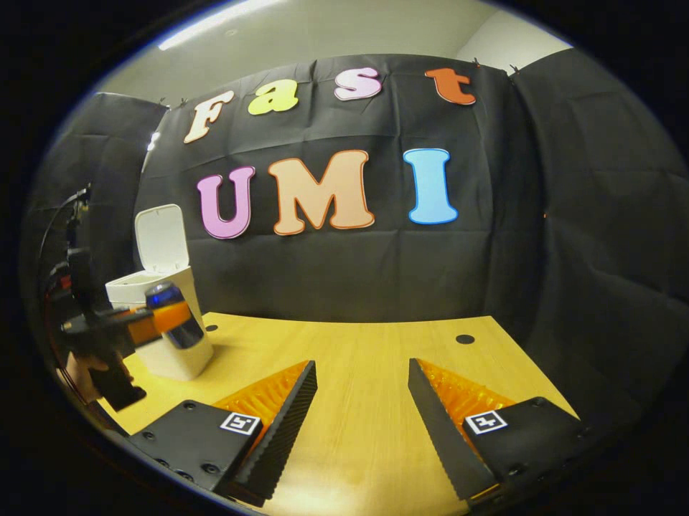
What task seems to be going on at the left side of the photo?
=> Putting a can in a bin
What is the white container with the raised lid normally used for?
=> It is normally used for holding trash.
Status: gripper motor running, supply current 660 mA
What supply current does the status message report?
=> The reported supply current is 660 mA.
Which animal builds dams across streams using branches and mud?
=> The beaver
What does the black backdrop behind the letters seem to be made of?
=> It seems to be made of fabric.
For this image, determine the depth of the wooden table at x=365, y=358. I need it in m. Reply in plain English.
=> The camera sees the wooden table at x=365, y=358 at a depth of 0.548 m.
